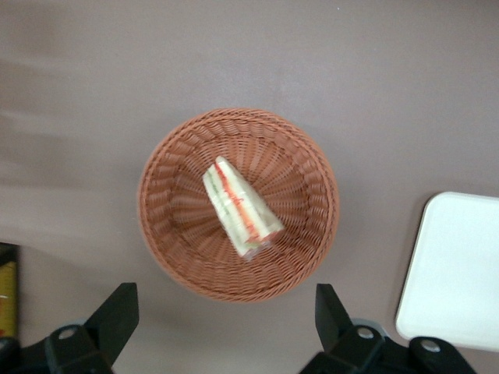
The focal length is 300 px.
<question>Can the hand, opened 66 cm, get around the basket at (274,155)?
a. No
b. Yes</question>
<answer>b</answer>
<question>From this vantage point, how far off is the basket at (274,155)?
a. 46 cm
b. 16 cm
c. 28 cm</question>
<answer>a</answer>
